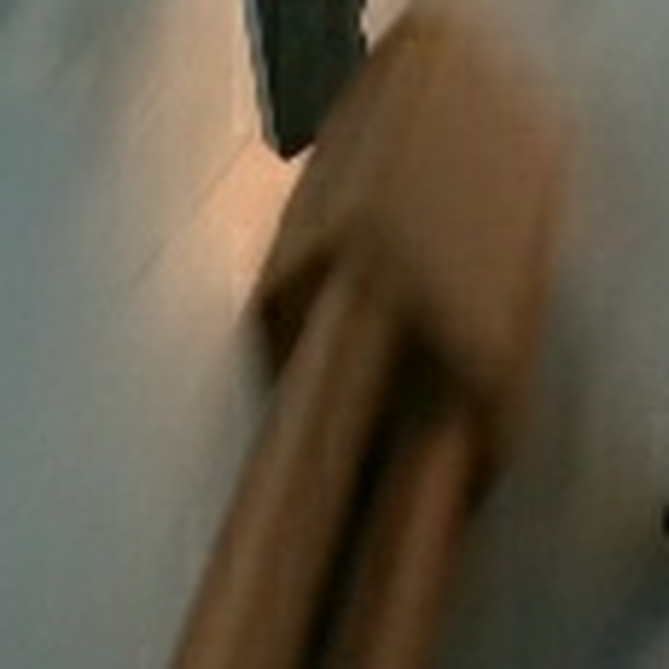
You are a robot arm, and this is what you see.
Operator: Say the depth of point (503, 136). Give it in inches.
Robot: 5.2 inches
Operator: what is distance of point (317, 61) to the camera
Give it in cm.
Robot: 15.8 centimeters
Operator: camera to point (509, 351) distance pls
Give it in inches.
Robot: 4.9 inches
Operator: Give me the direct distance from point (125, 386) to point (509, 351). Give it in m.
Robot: 0.069 meters
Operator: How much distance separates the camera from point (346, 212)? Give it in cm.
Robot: 12.0 centimeters
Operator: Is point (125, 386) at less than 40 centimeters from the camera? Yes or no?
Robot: Yes
